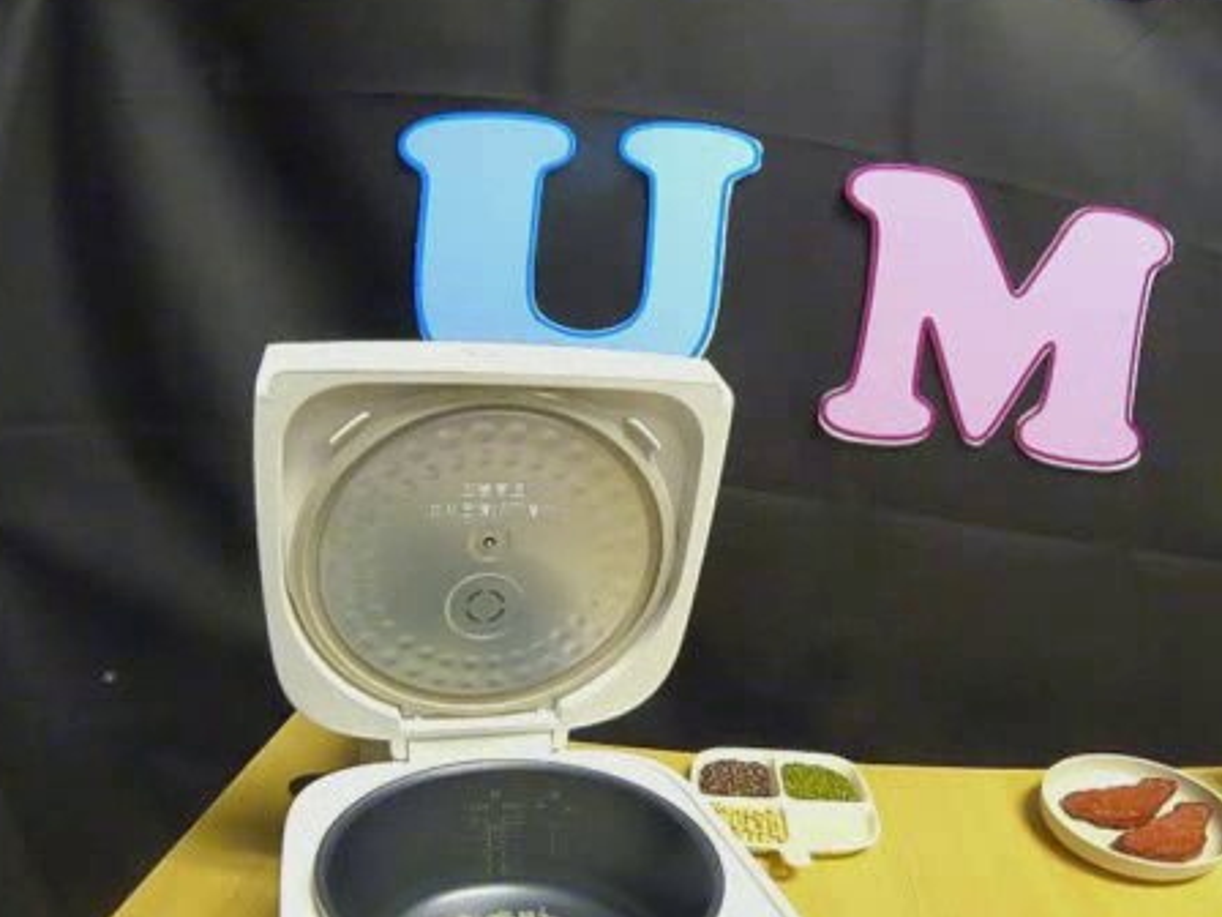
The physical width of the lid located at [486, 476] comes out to 24.0 centimeters.
